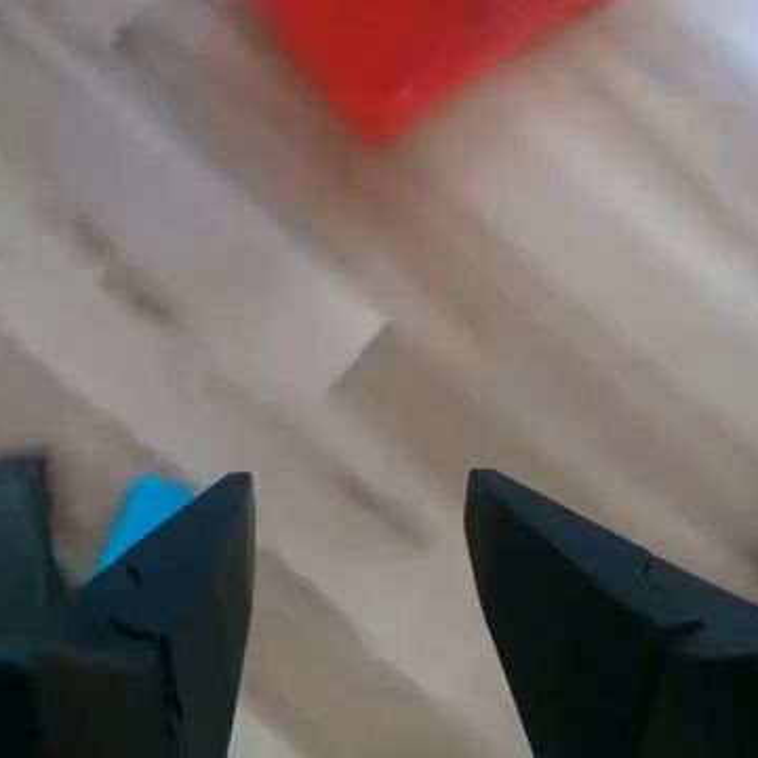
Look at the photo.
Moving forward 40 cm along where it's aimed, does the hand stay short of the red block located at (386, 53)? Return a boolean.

false

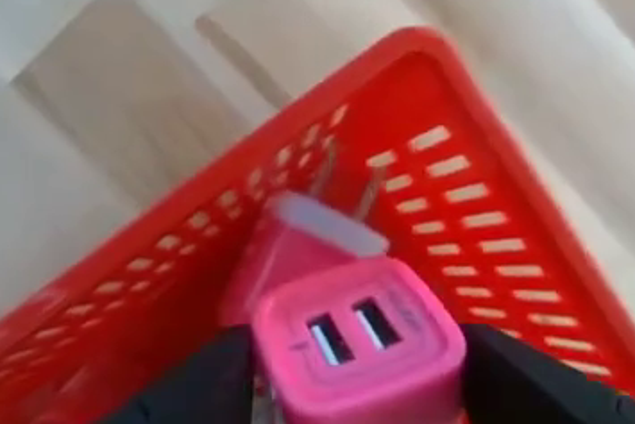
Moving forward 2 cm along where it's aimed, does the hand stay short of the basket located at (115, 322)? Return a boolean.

true

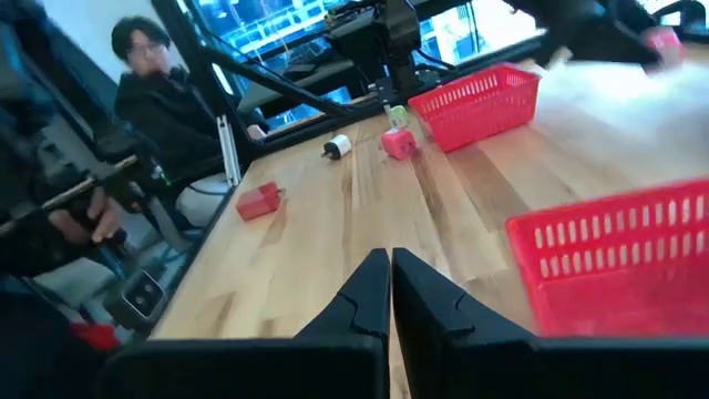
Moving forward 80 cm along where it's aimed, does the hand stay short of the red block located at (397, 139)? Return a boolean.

false

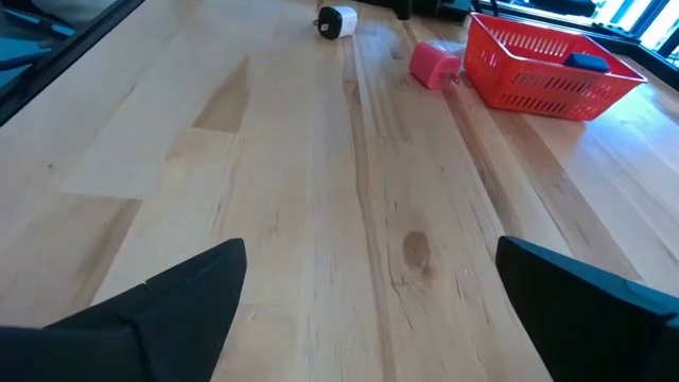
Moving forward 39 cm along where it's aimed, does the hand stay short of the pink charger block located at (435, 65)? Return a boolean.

false

